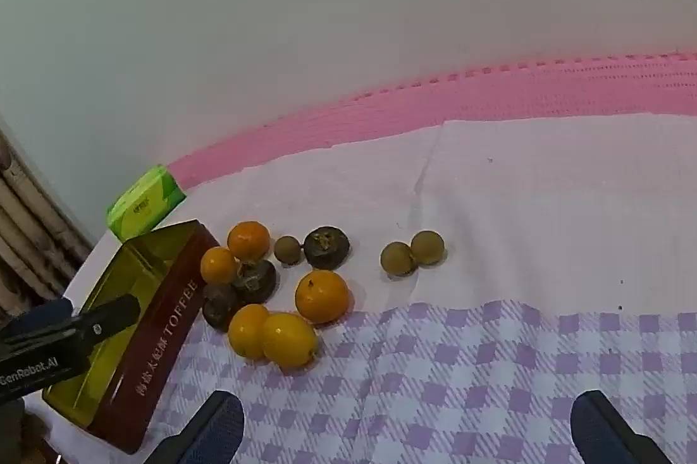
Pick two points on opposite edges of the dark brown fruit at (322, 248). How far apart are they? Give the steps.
Physical span ≈ 3.7 cm
Opposite edges: (303, 248), (350, 248)
Span in pixels = 350 - 303 = 47 px
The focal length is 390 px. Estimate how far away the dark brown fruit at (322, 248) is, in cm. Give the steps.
Distance from the camera = focal length * physical span / span in pixels = 390 * 3.7 / 47 = 30.7 cm
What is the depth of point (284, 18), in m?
0.491
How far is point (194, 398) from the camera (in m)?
0.262
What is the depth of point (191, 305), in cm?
32.8
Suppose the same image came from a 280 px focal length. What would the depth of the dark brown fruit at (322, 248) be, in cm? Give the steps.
Distance from the camera = focal length * physical span / span in pixels = 280 * 3.7 / 47 = 22.0 cm
